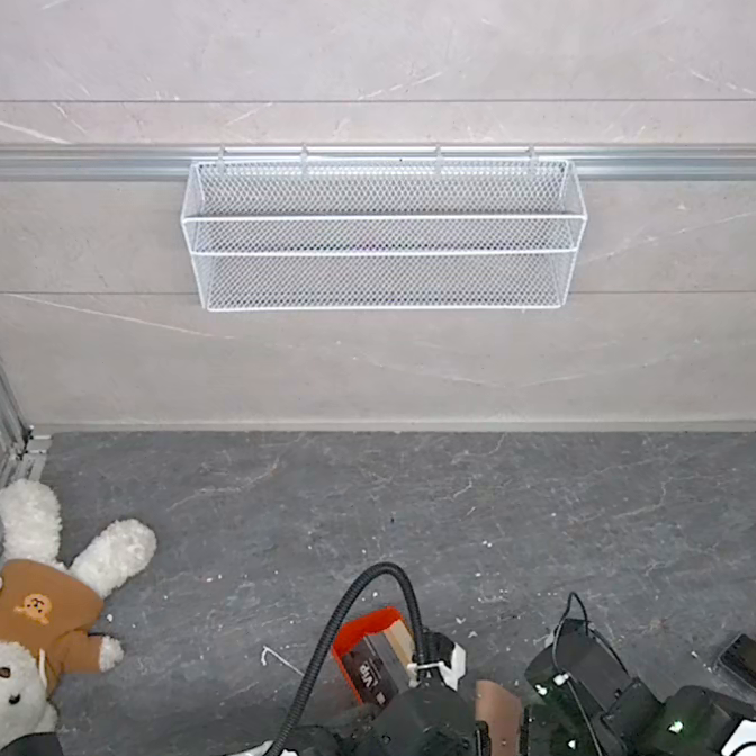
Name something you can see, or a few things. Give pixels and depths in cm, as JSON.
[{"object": "white wire mesh basket", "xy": [484, 259], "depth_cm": 100.4}]
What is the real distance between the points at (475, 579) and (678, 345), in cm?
45.0
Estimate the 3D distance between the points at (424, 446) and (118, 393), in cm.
46.2
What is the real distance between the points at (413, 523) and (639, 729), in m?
0.53
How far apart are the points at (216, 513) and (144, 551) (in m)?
0.14
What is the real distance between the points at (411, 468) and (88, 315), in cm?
49.1
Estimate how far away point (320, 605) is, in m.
1.04
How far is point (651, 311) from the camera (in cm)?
111.1
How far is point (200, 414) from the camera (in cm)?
125.5
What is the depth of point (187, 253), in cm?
89.5
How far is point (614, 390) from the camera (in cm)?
121.7
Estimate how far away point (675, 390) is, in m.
1.22
